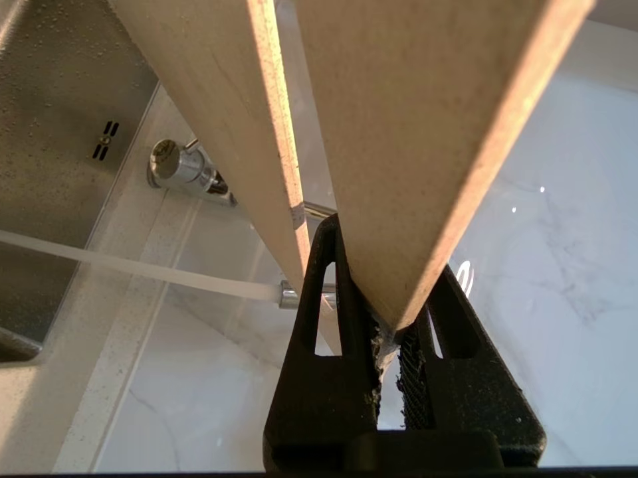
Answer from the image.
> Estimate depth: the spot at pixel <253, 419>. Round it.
Looks like 53cm.
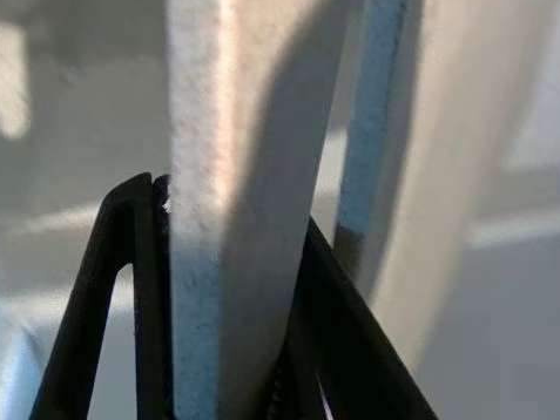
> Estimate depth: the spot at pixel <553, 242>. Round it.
Looks like 52cm.
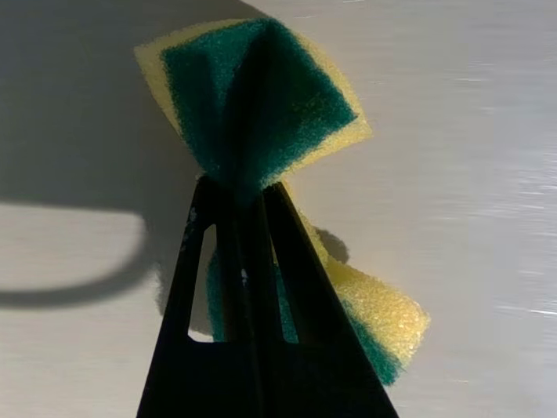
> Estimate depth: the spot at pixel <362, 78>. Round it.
Looks like 14cm.
